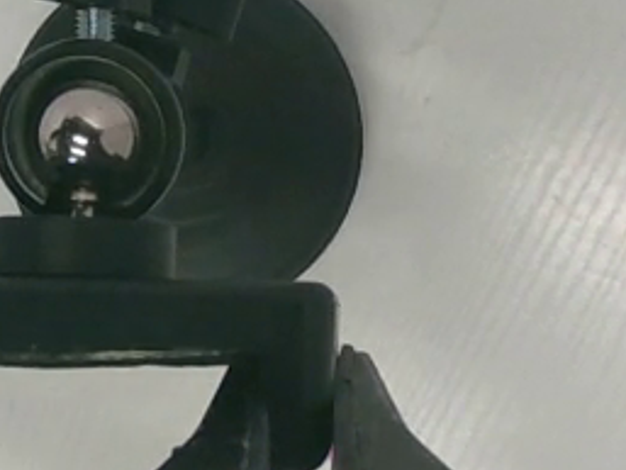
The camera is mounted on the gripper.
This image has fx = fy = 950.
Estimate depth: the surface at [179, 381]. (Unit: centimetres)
Roughly 33.3 centimetres
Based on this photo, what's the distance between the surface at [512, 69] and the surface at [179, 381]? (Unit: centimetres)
Roughly 15.5 centimetres
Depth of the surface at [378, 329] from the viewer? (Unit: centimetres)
Roughly 31.9 centimetres
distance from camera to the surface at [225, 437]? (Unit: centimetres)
Roughly 10.6 centimetres
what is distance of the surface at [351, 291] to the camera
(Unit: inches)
Roughly 12.5 inches
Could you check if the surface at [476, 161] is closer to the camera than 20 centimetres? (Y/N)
N
